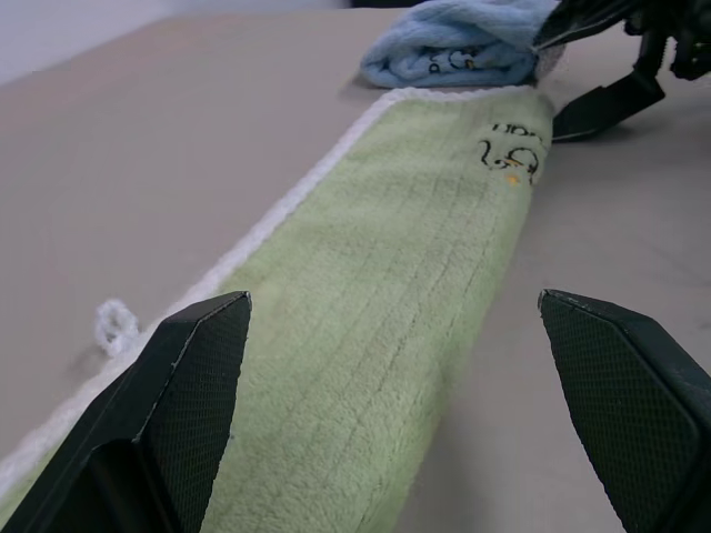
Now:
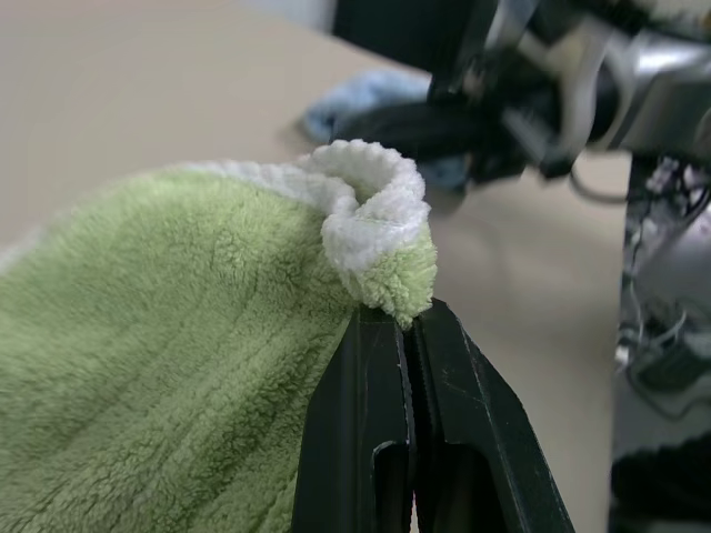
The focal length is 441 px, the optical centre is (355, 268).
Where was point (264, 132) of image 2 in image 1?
[333, 95]
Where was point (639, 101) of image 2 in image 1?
out of view
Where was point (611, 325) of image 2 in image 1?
out of view
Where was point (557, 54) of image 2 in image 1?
out of view
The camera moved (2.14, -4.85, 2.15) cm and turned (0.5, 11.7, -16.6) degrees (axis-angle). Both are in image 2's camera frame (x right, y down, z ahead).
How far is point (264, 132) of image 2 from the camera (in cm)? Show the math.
Match in image 1: (333, 95)
Lens distortion: small
Without the rotation = (333, 95) rotated by (-0.5, -11.7, 16.6) degrees = (294, 84)
Disparity in y = 84 - 132 = -48 px
Pixels from centre = 84 - 268 = -184 px
Depth = (focal length * move down - pixels from centre * move ahead) / disparity = (441 * (-4.85) - (-184) * 2.15) / (-48) = (-2138.85 - (-395.6)) / (-48) = -1743.25 / (-48) = 36.3 cm
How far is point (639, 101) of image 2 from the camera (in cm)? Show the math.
Match in image 1: out of view, so can't triangulate
Estimated depth ≈ 20.5 cm
